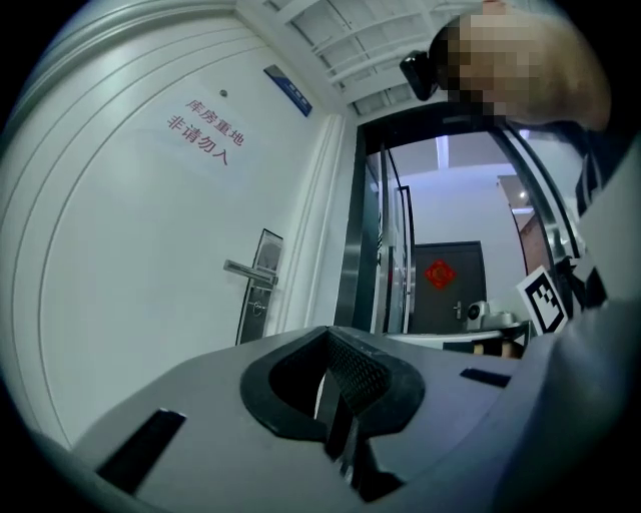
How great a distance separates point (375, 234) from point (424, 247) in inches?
117.12

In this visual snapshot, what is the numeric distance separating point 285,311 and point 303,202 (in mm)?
345

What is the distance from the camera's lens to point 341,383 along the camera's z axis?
0.272 feet

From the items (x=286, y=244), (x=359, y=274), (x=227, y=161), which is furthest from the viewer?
(x=359, y=274)

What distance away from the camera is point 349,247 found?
68.6cm

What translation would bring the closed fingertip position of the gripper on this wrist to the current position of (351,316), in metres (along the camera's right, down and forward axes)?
(0.105, 0.190, 0.450)

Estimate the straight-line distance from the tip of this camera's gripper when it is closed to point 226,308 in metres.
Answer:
0.300

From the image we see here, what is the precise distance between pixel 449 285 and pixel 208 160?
3651mm

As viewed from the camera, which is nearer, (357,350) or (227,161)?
(357,350)

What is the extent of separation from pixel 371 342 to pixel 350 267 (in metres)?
0.572

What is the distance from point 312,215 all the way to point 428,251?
11.218 ft

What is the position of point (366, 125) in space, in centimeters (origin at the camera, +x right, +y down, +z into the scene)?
(38.1, -111.7, 105.2)

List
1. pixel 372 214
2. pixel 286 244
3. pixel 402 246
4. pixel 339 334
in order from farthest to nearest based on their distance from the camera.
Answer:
1. pixel 402 246
2. pixel 372 214
3. pixel 286 244
4. pixel 339 334

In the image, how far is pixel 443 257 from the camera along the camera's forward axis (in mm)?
2726

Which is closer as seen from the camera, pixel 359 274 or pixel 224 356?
pixel 224 356

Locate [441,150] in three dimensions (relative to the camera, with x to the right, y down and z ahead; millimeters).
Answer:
(3101, -2697, 2865)

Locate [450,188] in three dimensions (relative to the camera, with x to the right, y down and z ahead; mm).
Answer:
(3328, -1699, 3053)

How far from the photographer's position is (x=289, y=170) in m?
0.481

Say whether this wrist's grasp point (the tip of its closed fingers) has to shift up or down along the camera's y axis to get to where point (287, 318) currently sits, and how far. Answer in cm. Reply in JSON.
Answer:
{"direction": "down", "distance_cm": 12.4}

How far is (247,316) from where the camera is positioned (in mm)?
329

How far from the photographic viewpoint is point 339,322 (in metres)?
0.572

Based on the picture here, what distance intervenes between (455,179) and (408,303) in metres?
4.214

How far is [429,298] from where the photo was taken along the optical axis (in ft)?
8.567

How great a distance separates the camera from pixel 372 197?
2.816 ft

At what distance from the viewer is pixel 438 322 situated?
2324 mm

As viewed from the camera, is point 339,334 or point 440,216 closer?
point 339,334

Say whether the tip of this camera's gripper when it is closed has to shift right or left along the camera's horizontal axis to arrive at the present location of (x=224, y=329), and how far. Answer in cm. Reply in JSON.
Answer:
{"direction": "left", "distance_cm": 22.7}
